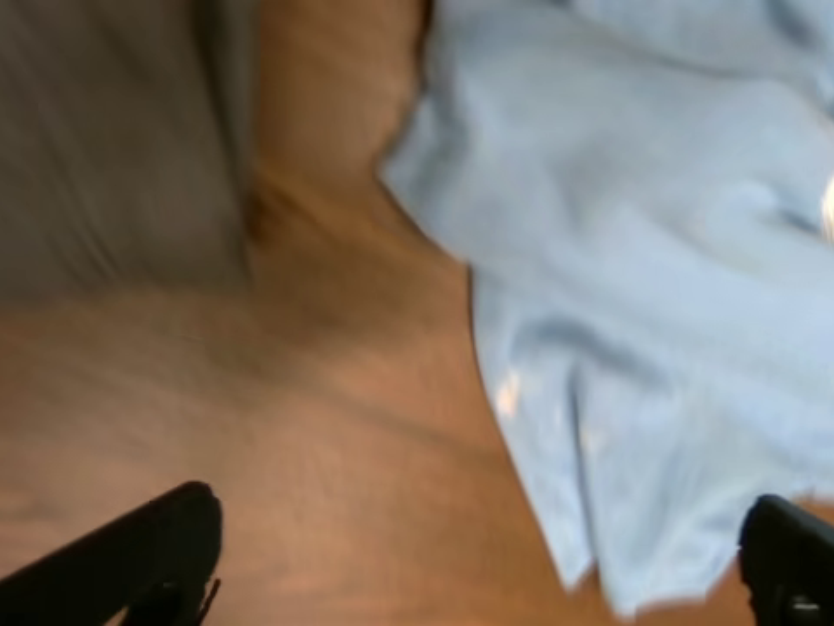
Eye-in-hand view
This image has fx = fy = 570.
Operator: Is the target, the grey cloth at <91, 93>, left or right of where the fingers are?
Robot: left
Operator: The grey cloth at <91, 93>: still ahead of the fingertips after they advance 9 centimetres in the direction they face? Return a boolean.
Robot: false
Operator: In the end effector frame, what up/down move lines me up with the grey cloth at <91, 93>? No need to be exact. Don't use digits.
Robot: up six centimetres
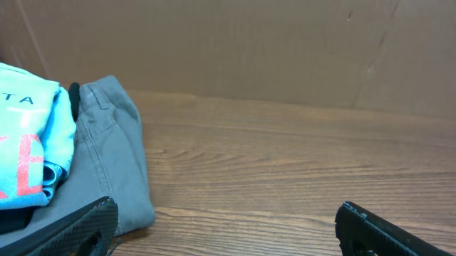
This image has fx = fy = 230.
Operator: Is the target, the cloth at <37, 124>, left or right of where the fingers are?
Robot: left
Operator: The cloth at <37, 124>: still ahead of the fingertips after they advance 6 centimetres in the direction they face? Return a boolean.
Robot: true
